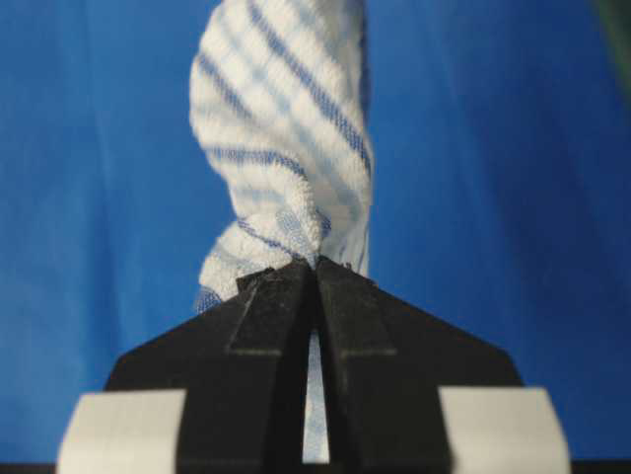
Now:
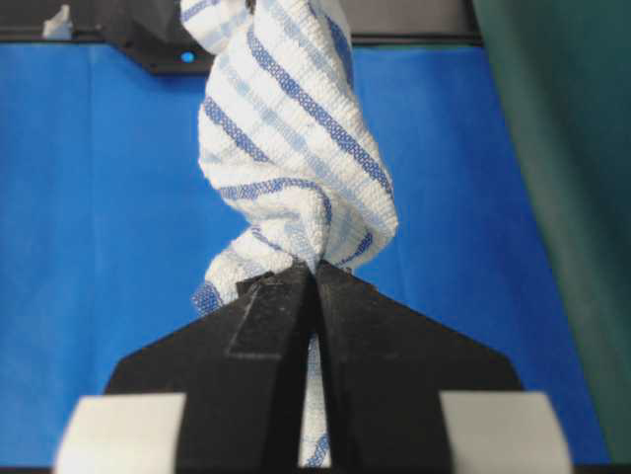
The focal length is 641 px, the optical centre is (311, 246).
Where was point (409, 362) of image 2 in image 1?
on the gripper
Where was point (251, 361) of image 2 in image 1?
on the gripper
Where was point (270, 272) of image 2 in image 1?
moved
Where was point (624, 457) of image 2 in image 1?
out of view
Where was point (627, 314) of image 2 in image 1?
out of view
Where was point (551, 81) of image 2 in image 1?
out of view
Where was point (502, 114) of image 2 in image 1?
out of view
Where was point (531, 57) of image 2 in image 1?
out of view
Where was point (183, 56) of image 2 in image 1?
out of view
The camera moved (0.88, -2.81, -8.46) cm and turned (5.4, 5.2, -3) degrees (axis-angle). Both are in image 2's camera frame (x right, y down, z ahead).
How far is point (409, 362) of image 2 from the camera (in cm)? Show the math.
Match in image 1: it moves with the camera, so can't triangulate
Depth by eye ≈ 8.9 cm
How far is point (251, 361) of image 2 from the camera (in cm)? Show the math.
Match in image 1: it moves with the camera, so can't triangulate
Depth by eye ≈ 8.9 cm
